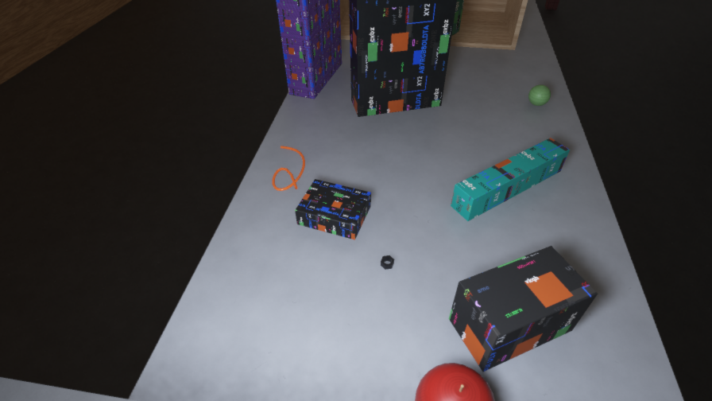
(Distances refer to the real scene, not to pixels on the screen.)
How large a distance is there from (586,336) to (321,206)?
36.4 centimetres

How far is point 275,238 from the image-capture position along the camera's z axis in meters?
0.598

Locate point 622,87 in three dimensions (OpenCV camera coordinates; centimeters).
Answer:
(144.1, -61.2, 229.9)

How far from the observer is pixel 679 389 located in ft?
1.459

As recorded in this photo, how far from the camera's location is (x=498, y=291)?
1.447 ft

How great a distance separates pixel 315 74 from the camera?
835 millimetres

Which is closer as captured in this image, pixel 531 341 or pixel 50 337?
pixel 531 341

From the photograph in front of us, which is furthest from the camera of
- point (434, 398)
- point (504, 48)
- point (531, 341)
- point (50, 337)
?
point (50, 337)

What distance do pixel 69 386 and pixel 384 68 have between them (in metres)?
1.219

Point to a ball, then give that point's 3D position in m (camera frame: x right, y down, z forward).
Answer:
(539,95), at (0.347, -0.199, 0.802)

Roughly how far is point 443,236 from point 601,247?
21.3cm

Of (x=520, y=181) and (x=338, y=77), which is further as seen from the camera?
(x=338, y=77)

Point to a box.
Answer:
(334,208)

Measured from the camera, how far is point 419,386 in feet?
1.321

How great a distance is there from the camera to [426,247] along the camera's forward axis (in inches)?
22.95

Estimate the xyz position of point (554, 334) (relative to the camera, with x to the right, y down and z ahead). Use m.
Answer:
(0.221, 0.149, 0.473)

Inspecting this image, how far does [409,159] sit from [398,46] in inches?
7.68

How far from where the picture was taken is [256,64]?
2529 mm

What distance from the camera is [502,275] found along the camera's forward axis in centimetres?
45.5
